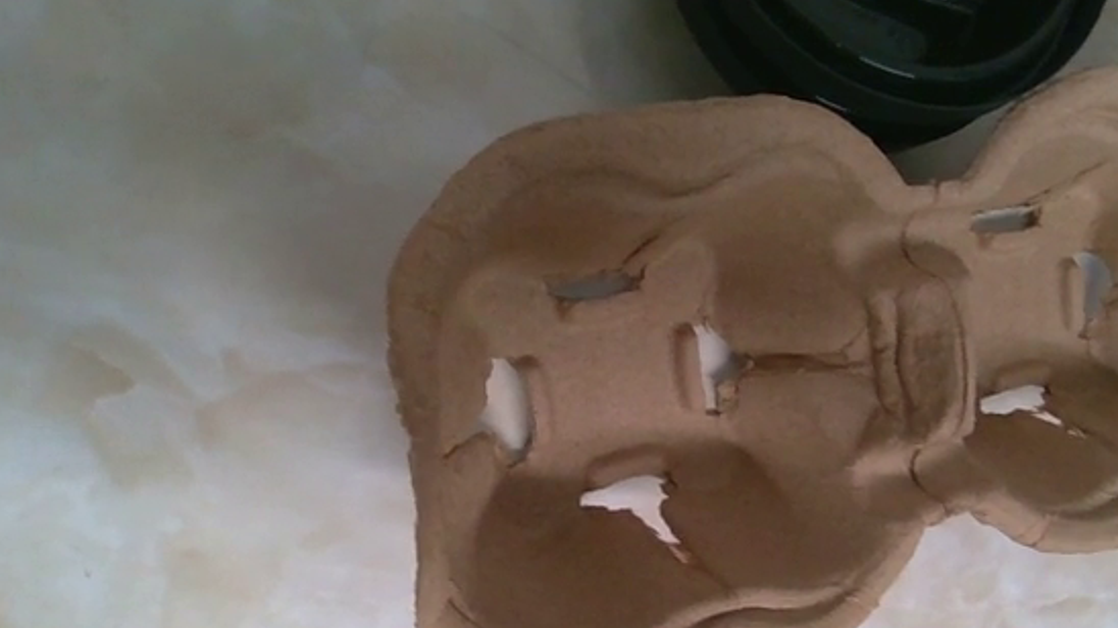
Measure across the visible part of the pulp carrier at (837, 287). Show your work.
Real span ≈ 9.4 cm
Edges: (815, 106), (876, 606)
Span in pixels = √((876 − 815)² + (606 − 106)²) = 504 px
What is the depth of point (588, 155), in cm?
12.1
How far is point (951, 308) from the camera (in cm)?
15.3
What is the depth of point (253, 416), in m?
0.156
